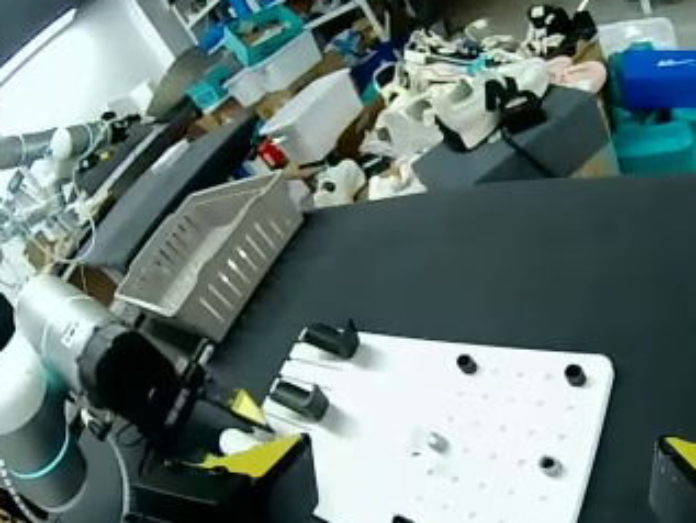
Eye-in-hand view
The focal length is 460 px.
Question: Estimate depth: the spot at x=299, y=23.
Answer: Approximately 257.4 centimeters.

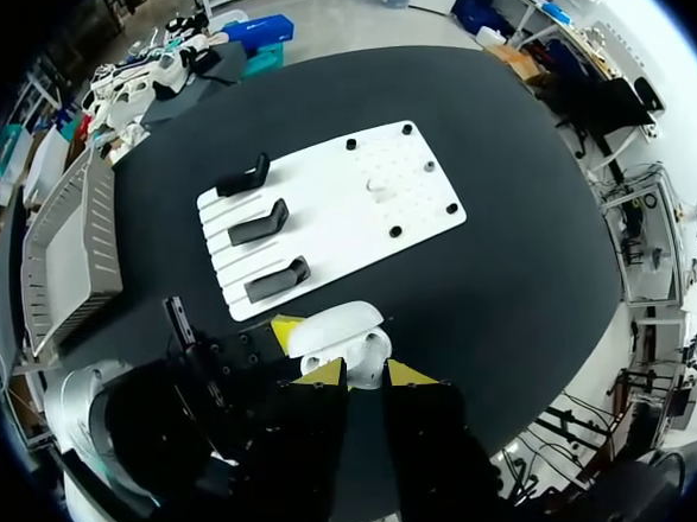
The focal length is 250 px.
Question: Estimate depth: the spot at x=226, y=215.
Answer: Approximately 26.3 centimeters.

